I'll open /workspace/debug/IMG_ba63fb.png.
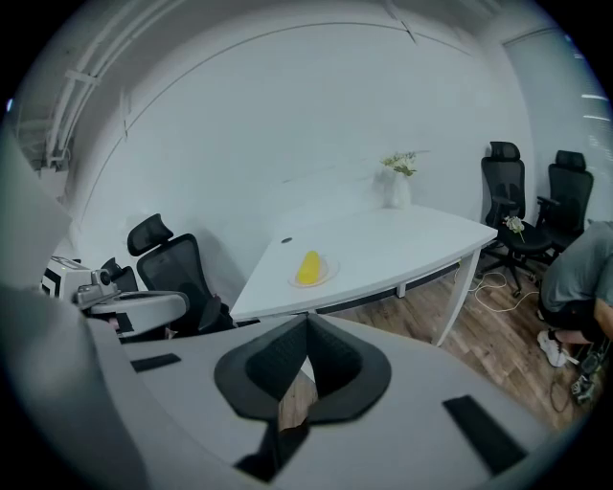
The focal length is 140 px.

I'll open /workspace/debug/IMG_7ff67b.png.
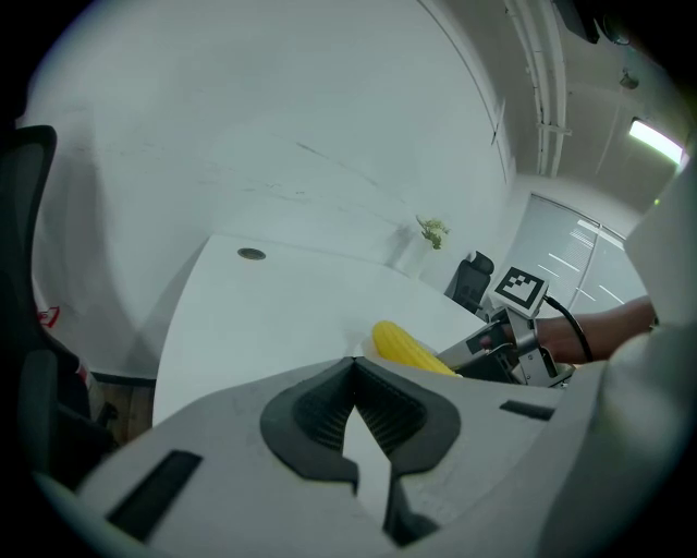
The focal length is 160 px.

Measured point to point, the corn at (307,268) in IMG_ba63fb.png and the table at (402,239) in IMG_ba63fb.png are 35 centimeters apart.
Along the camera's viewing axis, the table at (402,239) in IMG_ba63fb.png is 46 centimeters out.
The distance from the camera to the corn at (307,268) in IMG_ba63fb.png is 40 centimeters.
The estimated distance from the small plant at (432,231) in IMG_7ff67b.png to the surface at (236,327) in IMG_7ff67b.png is 81 centimeters.
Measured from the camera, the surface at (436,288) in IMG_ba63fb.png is 102 centimeters away.
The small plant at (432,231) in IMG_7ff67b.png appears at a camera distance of 72 centimeters.
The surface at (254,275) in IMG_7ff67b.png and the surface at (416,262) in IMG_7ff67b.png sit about 73 centimeters from each other.
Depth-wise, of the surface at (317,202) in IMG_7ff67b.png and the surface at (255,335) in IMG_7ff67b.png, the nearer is the surface at (255,335) in IMG_7ff67b.png.
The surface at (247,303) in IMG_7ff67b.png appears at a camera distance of 22 centimeters.
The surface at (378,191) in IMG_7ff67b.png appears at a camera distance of 62 centimeters.
